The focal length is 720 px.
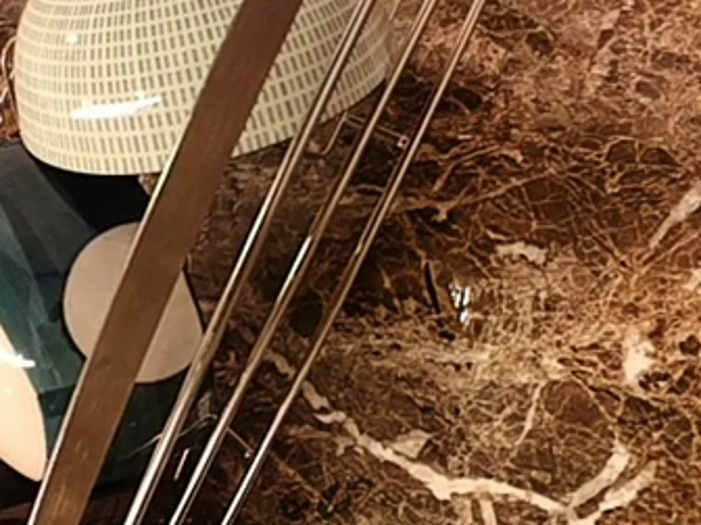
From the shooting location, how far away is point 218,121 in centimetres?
13.4

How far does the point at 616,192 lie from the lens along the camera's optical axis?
195mm

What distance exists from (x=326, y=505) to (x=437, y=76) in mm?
150

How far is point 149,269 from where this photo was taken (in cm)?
13.7

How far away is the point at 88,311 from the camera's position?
16.4cm

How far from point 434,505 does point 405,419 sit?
29 millimetres

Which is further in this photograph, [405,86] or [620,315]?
[405,86]

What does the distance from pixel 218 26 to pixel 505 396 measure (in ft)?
0.425

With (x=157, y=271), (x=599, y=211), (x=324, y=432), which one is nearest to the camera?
(x=157, y=271)

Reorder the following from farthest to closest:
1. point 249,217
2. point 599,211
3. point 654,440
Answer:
1. point 249,217
2. point 599,211
3. point 654,440

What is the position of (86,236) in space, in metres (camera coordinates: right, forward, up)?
(-0.065, 0.168, 0.006)

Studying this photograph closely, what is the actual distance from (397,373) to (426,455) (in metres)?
0.028

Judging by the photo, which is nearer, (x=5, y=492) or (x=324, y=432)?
(x=5, y=492)

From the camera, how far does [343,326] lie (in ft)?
0.793

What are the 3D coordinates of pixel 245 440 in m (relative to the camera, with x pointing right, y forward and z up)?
(-0.039, 0.258, -0.066)

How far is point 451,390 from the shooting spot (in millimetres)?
215

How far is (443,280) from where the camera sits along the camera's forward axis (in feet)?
0.731

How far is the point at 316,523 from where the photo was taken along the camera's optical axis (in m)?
0.234

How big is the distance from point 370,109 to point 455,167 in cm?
4.1

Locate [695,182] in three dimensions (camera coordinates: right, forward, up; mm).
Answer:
(95, 181, 22)

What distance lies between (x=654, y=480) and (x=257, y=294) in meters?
0.156

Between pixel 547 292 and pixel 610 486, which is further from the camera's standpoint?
pixel 547 292

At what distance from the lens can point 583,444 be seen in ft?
0.615
